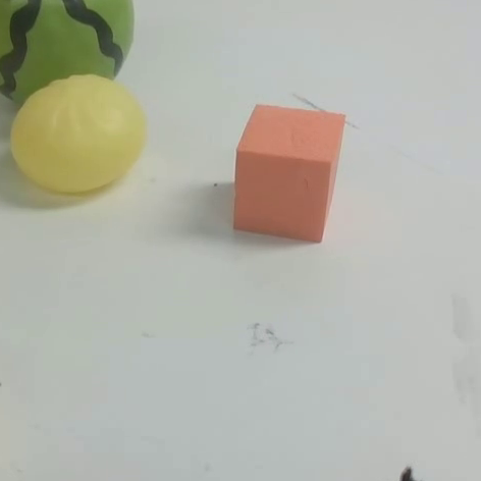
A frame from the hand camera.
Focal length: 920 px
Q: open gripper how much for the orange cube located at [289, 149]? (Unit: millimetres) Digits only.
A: 35
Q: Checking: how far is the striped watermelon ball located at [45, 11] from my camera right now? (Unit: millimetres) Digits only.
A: 365
